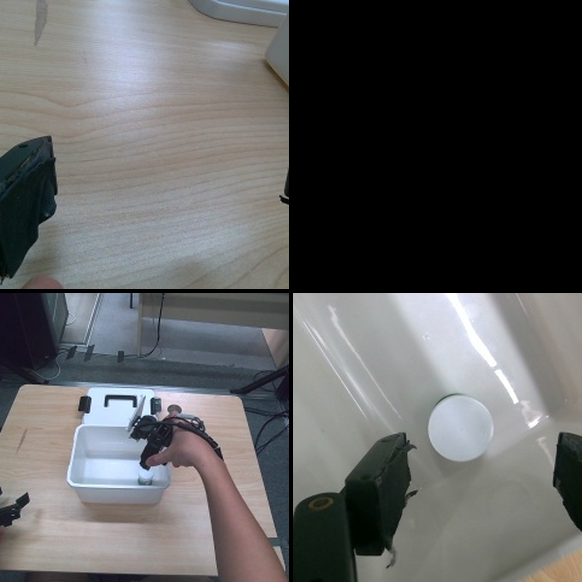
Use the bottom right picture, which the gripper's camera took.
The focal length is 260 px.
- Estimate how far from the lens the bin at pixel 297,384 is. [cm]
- approximately 15.5 centimetres
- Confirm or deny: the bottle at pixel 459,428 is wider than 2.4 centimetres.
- yes
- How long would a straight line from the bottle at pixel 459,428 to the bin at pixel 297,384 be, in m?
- approximately 0.100 metres
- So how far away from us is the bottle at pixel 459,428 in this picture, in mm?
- approximately 160 millimetres
